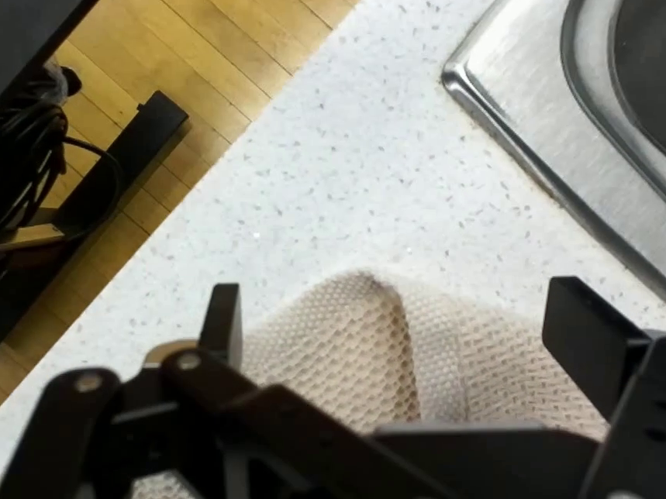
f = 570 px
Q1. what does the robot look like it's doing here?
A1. It seems to be handling or moving a cloth on a countertop.

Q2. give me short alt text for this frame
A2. Wrist camera view of a black gripper over a beige textured cloth on a speckled white counter.

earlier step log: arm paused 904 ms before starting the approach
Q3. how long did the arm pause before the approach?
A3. 904 ms

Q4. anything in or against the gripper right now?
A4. Looks like a beige cloth between the jaws, grip unclear

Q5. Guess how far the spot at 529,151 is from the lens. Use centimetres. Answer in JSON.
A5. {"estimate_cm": 24.2}

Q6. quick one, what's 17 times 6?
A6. 17 times 6 is 102.

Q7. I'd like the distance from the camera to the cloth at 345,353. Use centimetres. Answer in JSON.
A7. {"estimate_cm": 23.3}

